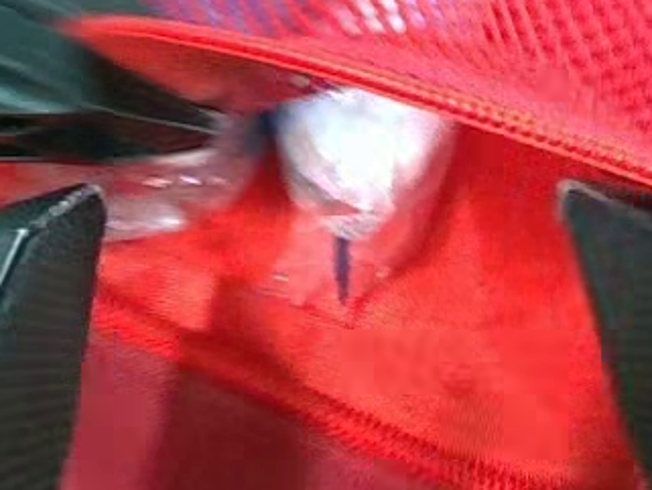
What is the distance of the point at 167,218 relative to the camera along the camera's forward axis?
138mm

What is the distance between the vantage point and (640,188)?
0.285 ft

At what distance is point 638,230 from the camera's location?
0.272 ft

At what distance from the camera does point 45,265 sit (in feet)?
0.25

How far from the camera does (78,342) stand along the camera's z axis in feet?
0.28

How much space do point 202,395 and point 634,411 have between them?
0.233 feet

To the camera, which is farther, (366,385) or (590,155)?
(366,385)

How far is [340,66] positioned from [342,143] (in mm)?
37

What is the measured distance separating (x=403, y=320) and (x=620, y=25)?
2.16 inches

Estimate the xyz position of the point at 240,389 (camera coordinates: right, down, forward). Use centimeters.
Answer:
(-1.4, 2.4, 13.4)

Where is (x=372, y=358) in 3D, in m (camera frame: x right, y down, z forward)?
(0.007, 0.018, 0.131)

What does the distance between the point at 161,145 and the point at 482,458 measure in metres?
0.07

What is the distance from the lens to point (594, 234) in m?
0.09

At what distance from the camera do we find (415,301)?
13.1 centimetres

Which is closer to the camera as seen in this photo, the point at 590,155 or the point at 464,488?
the point at 590,155

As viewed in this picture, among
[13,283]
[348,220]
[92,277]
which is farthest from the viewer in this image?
[348,220]

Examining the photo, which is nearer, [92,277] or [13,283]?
[13,283]

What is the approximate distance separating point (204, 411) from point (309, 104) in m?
0.05

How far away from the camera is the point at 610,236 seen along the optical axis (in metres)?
0.09

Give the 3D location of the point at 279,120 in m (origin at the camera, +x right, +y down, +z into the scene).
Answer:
(-0.008, -0.020, 0.124)

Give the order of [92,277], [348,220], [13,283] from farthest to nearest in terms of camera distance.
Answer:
[348,220], [92,277], [13,283]

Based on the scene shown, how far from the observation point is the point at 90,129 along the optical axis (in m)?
0.10
